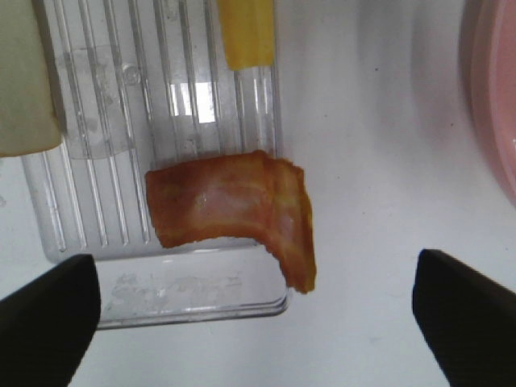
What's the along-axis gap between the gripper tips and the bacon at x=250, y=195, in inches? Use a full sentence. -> Along where the gripper points, the separation between its tips and the bacon at x=250, y=195 is 3 inches.
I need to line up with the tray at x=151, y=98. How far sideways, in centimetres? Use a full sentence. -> The left-right offset of the tray at x=151, y=98 with respect to the end effector is 5 centimetres to the left.
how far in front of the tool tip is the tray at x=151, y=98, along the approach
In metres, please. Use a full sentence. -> Looking down the gripper's axis, the fingertips are behind the tray at x=151, y=98 by 0.09 metres.
